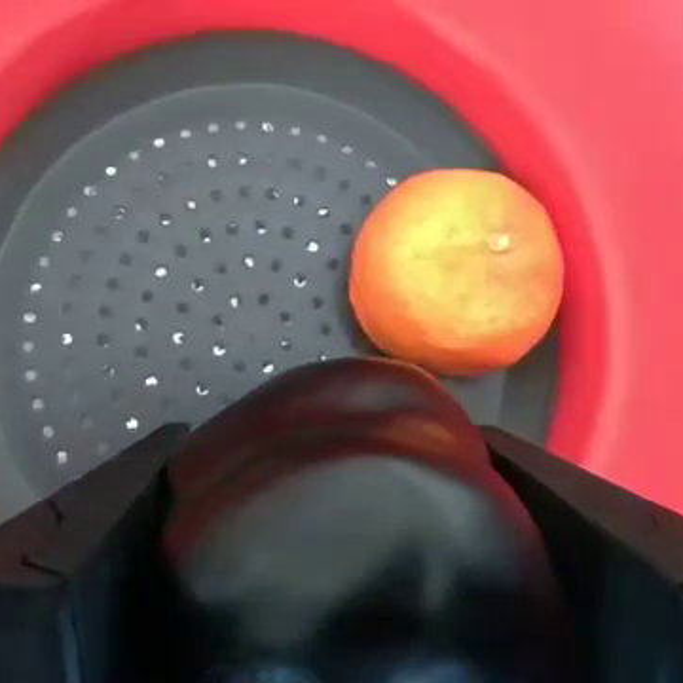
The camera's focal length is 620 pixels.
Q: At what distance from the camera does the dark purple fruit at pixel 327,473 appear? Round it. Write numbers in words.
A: six centimetres
